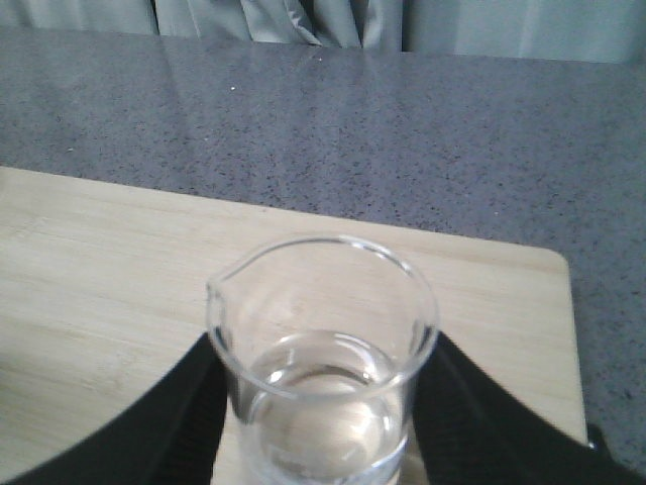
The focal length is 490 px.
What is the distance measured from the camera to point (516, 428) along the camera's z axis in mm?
74

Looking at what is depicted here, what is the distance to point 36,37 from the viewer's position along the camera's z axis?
59.2 cm

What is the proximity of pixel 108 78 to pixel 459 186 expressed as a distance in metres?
0.353

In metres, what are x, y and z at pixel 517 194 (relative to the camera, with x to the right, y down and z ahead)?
(0.108, -0.021, 0.282)

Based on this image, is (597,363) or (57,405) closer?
(57,405)

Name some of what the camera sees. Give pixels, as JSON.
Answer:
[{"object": "beaker", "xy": [323, 334]}]

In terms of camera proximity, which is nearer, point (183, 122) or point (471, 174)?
point (471, 174)

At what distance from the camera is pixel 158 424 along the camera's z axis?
76mm

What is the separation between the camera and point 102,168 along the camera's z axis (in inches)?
12.78

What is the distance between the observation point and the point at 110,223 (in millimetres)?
240

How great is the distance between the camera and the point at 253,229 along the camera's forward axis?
23.1 cm

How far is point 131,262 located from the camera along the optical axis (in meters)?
0.215

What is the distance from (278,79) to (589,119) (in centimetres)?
25.9

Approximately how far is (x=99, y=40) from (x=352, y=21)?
29.4 centimetres

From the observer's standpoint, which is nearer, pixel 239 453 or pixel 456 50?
pixel 239 453

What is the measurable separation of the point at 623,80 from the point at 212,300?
436mm

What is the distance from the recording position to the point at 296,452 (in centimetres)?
10.6

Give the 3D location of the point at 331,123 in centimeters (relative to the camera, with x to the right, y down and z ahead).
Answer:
(0.4, -8.1, 37.1)
